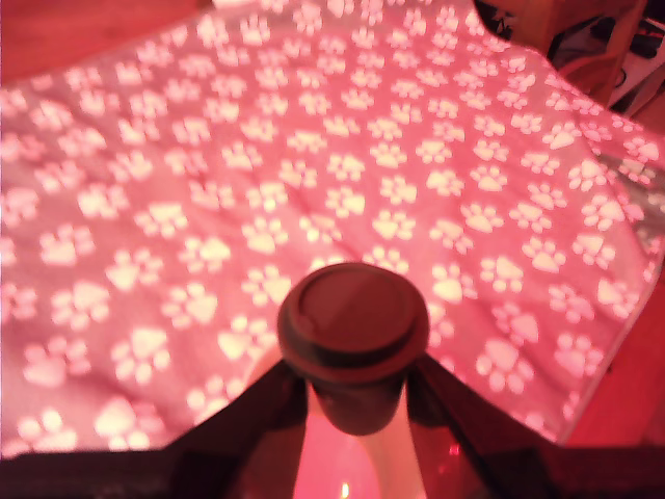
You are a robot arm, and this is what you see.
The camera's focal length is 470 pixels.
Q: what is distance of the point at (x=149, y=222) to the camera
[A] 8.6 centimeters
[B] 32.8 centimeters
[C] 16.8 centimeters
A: [B] 32.8 centimeters
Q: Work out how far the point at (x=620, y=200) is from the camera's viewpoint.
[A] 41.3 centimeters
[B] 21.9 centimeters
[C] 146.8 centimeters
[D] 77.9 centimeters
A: [A] 41.3 centimeters
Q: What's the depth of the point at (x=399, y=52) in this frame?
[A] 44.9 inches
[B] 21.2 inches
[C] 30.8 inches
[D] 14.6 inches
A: [B] 21.2 inches
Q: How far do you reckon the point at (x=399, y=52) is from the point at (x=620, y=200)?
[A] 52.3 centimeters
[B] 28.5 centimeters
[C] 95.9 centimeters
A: [B] 28.5 centimeters
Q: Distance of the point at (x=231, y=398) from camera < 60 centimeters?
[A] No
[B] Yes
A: [B] Yes
